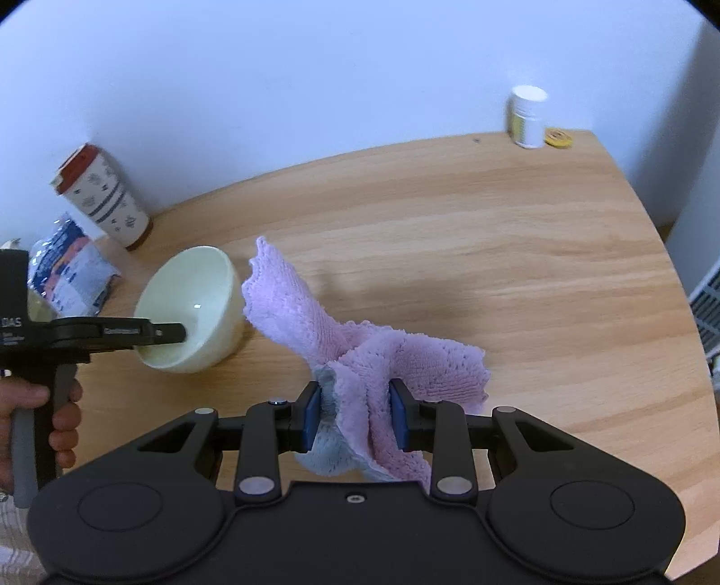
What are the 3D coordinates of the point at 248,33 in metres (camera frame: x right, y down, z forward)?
(-0.106, -0.293, 0.253)

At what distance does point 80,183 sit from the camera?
326 millimetres

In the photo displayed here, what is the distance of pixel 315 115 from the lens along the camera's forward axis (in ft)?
1.163

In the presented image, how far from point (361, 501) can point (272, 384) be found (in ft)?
0.764

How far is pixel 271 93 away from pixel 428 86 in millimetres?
180

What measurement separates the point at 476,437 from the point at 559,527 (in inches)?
1.99

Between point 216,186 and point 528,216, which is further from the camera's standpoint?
point 216,186

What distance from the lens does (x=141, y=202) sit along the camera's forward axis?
1.527 ft

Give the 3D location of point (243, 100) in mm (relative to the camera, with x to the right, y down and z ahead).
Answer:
(-126, -251, 330)

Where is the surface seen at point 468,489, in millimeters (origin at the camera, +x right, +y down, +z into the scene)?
(22, 34, 54)

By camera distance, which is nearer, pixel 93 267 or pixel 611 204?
pixel 611 204

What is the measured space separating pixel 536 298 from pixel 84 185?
1.796ft

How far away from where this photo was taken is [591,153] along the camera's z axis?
29.7 centimetres

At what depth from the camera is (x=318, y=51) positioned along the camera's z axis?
27.9 centimetres

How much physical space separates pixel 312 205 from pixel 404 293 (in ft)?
0.536

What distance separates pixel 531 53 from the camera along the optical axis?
0.805 feet

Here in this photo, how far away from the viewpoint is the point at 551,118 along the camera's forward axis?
1.034 feet

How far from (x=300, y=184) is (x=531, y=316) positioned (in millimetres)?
303

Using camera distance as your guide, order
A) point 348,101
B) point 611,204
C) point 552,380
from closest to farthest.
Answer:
point 552,380
point 611,204
point 348,101

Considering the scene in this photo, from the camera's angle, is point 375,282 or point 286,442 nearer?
point 286,442

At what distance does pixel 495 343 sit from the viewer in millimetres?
239

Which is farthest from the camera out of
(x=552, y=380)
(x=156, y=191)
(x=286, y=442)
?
(x=156, y=191)

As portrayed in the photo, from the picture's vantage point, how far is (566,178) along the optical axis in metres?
0.291
